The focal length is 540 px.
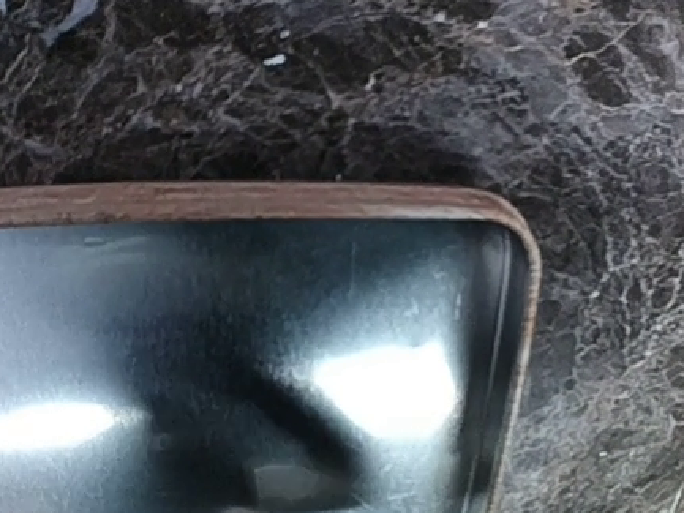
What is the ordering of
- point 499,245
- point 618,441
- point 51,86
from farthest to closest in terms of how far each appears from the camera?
point 618,441 > point 499,245 > point 51,86

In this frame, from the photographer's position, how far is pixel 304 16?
8.8cm

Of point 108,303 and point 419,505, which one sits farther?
point 419,505

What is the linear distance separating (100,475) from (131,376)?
0.95 inches

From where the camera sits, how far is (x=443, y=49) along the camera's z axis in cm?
9.5

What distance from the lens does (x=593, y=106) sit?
0.104m

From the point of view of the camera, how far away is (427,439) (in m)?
0.108

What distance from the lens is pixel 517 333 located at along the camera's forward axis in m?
0.104

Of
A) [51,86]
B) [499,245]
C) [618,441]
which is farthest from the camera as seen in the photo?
[618,441]

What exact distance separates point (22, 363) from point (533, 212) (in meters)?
0.104

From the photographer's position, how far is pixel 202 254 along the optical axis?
0.299 ft

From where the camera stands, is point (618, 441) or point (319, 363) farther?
point (618, 441)

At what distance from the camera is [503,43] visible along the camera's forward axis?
0.097 m

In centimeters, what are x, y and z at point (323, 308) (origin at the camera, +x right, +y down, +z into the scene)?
(-0.3, 0.9, 9.8)

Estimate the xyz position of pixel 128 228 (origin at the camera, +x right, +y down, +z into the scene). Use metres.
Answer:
(-0.036, -0.005, 0.087)

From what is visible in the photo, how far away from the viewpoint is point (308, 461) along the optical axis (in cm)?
10.4

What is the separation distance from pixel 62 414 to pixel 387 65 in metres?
0.089

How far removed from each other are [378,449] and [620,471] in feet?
0.248

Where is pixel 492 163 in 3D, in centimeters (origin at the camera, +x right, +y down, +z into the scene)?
(2.9, -1.8, 10.1)

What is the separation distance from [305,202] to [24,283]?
0.052 meters

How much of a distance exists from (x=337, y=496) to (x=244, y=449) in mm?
23

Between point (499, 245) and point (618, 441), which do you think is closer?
point (499, 245)

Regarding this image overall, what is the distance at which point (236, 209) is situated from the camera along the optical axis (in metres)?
0.078
